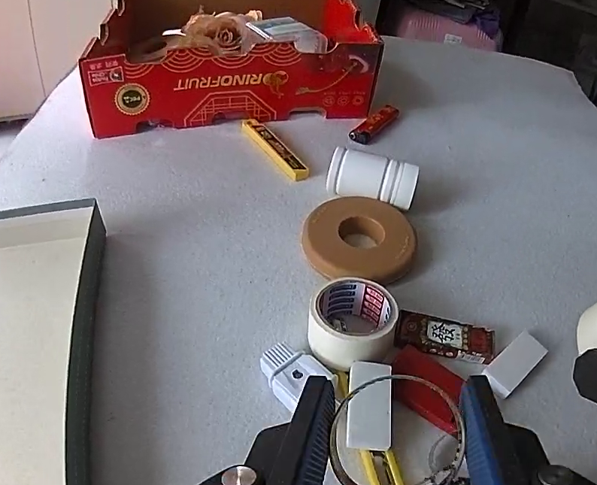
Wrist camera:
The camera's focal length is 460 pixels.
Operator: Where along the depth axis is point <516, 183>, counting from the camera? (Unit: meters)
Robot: Looks like 0.41 meters.
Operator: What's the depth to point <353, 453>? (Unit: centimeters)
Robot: Roughly 23 centimeters from the viewpoint.
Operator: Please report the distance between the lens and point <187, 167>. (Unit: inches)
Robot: 16 inches, roughly.
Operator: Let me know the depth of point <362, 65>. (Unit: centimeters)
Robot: Somewhere near 42 centimeters.
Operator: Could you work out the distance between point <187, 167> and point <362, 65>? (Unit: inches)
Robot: About 7 inches.
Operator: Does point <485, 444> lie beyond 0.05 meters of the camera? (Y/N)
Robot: Y
